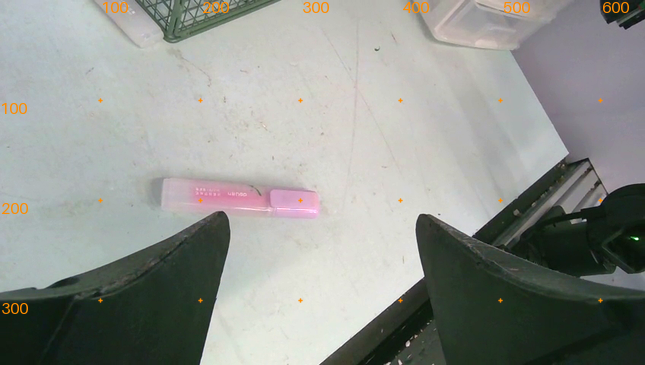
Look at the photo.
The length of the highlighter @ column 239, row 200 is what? 117 millimeters.
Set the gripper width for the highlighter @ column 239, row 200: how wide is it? 22 millimeters.
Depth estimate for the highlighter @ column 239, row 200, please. 236 millimeters.
